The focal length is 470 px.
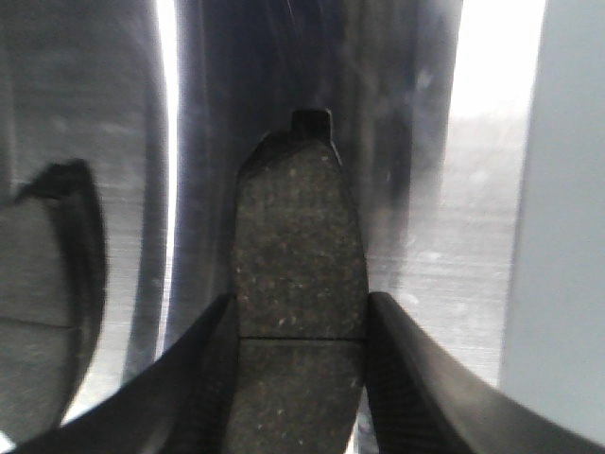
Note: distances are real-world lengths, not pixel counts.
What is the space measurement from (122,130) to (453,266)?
0.453ft

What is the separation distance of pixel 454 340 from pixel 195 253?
0.11 meters

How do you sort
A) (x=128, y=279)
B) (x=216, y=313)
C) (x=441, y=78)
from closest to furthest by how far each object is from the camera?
1. (x=216, y=313)
2. (x=441, y=78)
3. (x=128, y=279)

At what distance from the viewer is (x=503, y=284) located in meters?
0.18

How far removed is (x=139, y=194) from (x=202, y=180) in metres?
0.03

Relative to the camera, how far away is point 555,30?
0.540ft

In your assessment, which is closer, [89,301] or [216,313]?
[216,313]

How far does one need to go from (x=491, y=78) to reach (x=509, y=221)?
53 mm

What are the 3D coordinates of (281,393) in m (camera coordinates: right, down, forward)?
(-0.005, 0.043, 0.110)

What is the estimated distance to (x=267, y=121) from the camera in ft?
0.58

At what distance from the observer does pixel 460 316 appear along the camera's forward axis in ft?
0.59

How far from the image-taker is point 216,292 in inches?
7.44

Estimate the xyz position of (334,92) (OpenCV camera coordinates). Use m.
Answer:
(0.012, -0.045, 0.173)

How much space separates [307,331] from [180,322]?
98mm

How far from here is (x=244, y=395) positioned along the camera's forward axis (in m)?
0.11

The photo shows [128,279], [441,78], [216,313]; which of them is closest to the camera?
[216,313]

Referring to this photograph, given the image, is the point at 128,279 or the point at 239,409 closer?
the point at 239,409

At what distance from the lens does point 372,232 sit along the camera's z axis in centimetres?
17.7

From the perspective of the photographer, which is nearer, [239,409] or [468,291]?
[239,409]

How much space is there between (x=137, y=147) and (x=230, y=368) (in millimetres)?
112

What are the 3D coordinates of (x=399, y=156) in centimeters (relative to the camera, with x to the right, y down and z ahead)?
(3.6, -2.1, 17.4)

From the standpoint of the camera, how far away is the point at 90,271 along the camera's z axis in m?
0.18

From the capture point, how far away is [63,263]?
0.18 metres
